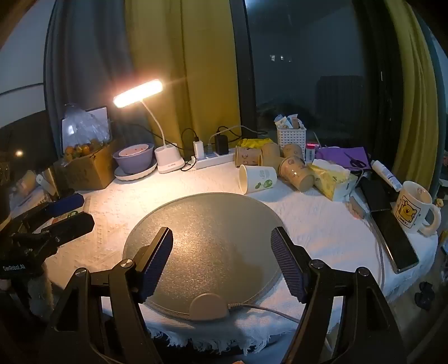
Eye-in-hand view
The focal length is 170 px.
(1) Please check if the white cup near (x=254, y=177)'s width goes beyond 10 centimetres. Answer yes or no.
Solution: no
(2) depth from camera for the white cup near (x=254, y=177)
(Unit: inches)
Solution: 15.9 inches
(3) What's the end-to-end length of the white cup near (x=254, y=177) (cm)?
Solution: 9.6 centimetres
